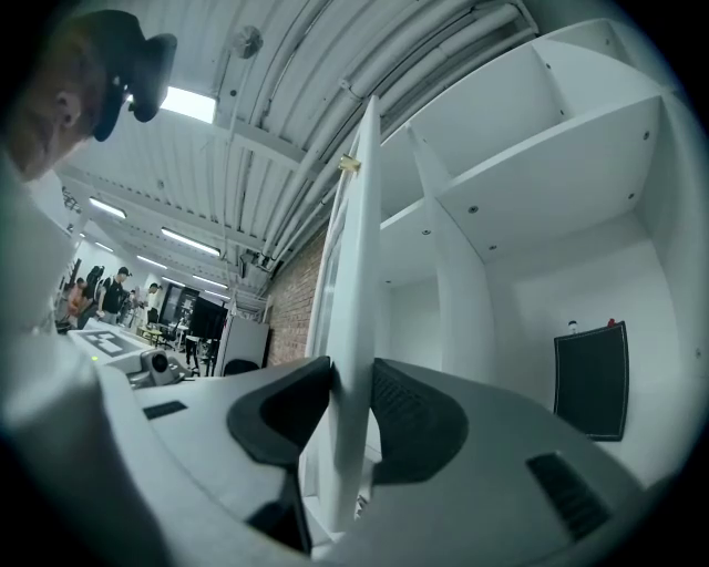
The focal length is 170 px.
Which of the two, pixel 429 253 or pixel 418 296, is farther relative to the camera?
pixel 418 296

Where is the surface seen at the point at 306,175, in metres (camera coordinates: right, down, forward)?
(-0.363, -0.790, 1.127)

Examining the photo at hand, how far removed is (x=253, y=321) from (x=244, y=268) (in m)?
1.87

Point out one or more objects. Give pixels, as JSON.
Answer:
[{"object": "black box", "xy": [589, 381]}]

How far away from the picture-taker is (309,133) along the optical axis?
1.10 m

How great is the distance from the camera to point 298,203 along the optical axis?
1.85m

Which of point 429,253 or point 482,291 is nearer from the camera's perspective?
point 482,291

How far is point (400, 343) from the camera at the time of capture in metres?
0.43

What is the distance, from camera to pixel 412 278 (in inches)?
16.87

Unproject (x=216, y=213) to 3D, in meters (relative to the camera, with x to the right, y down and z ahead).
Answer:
(-2.126, -1.027, 2.060)

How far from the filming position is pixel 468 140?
31.7 centimetres

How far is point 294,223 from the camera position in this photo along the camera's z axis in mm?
1628

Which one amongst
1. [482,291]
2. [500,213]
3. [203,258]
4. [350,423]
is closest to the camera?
[350,423]

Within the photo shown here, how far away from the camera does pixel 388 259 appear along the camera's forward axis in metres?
0.36

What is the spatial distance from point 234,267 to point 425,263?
189.94 inches

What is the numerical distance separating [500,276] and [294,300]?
1652 mm

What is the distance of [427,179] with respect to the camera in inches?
7.78

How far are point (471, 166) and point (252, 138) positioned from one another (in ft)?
4.96
